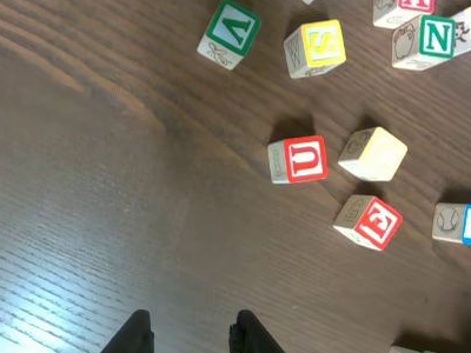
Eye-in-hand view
When passing the yellow block at <323, 33> over to the green-lettered cube at <229, 37>, does the object travel rightward in the photo?

No.

If this image were projected onto a thin screen and watched from in front of the screen, would the green-lettered cube at <229, 37> appear to the right or left of the yellow block at <323, 33>?

Left.

If you index the photo as a matrix with rows counted from the top, does the yellow-faced cube at <376, 151> sit in an earlier row than the green-lettered cube at <229, 37>?

No.

In a top-to-bottom list of what's in the photo, would the yellow-faced cube at <376, 151> be placed ahead of the green-lettered cube at <229, 37>?

No.

Which side should I shove the yellow-faced cube at <376, 151> from, right or left, so it slides out of the frame across the more distant side edge?

Right.

